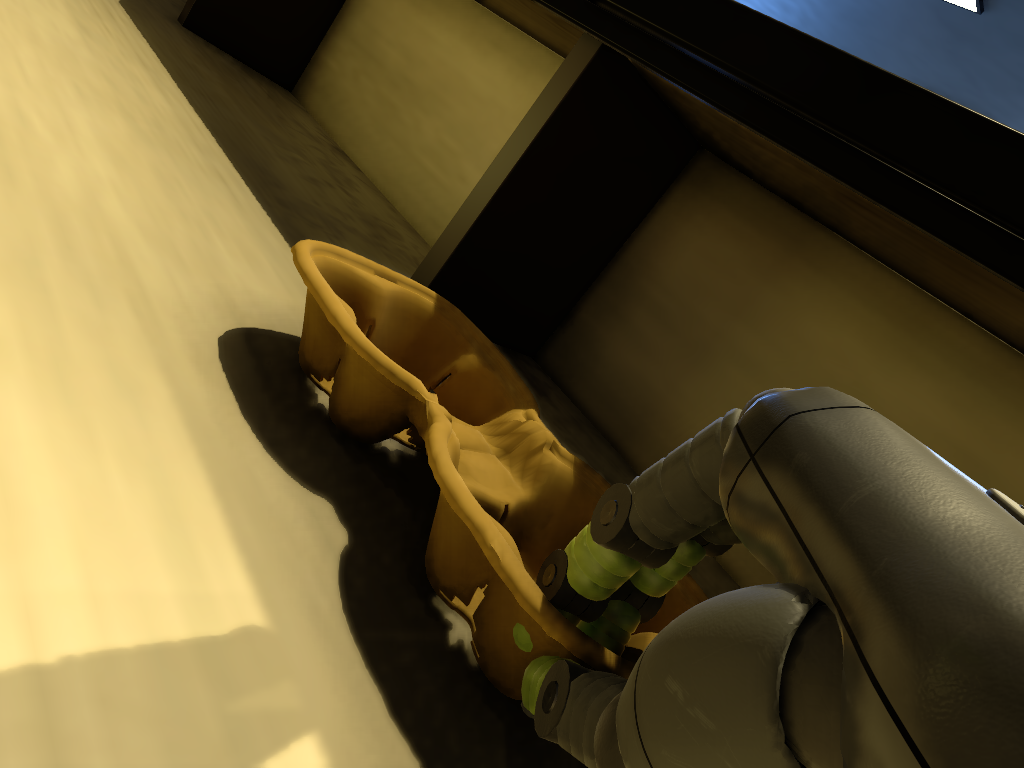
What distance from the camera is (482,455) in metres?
0.252

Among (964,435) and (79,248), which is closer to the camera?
(79,248)

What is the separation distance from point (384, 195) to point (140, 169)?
35.0cm

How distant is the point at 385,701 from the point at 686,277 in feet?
1.198

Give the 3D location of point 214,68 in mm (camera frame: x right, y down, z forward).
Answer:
(-270, -287, 644)

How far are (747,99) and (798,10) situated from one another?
5859 millimetres

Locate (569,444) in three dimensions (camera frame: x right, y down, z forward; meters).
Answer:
(0.034, 0.036, 0.421)

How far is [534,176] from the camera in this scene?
0.414 meters

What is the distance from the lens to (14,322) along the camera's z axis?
0.193 m

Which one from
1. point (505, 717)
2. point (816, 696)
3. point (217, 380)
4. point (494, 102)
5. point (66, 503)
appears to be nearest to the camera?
point (816, 696)

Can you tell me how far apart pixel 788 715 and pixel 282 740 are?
0.103 m

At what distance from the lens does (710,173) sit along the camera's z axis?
474 millimetres

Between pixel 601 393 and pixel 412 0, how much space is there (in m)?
0.473

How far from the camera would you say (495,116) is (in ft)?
1.989

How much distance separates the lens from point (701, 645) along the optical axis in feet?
0.322

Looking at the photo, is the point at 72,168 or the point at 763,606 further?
the point at 72,168

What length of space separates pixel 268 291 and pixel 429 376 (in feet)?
0.272

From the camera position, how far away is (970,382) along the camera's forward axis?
0.363 metres

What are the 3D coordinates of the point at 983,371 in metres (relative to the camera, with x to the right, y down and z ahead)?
(0.240, -0.006, 0.361)

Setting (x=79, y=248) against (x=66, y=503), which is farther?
(x=79, y=248)

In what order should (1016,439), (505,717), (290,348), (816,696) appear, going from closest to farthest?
1. (816,696)
2. (505,717)
3. (290,348)
4. (1016,439)

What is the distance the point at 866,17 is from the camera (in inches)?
179.25

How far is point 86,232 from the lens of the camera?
0.257 metres
